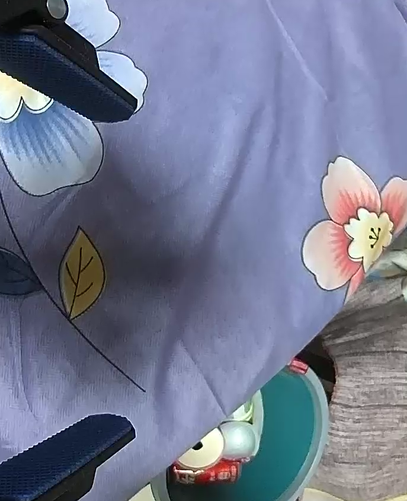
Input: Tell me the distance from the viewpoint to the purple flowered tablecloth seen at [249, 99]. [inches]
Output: About 10.8 in.
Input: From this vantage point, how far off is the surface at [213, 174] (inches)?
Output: Estimated at 10.0 in.
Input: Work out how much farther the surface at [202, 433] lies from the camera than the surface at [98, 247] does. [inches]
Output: It's 1.4 in farther away.
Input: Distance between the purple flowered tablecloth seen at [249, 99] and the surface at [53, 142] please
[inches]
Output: Around 6.2 in, point to point.
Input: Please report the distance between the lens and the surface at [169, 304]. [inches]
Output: Roughly 9.2 in.
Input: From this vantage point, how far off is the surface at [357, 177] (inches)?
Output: 12.7 in, roughly.
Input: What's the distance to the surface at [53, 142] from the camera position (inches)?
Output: Maybe 7.9 in.
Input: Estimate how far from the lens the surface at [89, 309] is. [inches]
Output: That's 8.3 in.
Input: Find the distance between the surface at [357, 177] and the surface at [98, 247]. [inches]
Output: My estimate is 9.7 in.
